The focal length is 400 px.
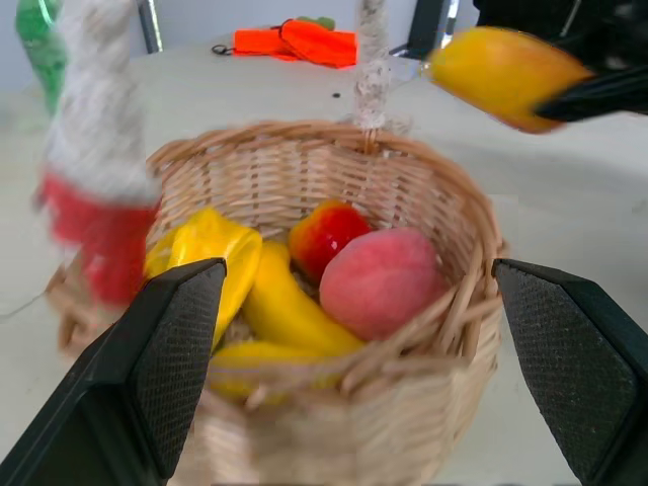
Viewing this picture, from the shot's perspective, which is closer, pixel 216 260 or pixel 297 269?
pixel 216 260

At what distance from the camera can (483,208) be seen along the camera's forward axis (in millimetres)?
182

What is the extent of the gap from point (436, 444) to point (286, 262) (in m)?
0.13

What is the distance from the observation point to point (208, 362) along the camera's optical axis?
0.304ft

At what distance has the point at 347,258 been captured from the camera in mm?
207

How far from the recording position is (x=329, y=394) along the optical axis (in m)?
0.11

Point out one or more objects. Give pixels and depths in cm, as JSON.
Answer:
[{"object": "peach", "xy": [381, 279], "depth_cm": 19.6}]

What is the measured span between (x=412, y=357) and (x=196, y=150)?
185mm

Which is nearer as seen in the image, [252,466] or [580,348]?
[580,348]

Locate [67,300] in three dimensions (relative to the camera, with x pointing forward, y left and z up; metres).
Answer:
(0.137, 0.088, -0.019)

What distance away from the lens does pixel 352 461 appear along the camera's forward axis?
0.14m

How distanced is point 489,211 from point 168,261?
0.509ft

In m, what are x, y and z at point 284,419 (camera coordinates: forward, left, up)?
(0.113, 0.011, -0.050)

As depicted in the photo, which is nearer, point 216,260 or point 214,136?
point 216,260

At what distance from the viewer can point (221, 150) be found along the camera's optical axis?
25.3 cm

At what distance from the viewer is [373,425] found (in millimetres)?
125

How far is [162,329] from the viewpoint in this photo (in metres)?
0.07

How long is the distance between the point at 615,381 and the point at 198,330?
76mm
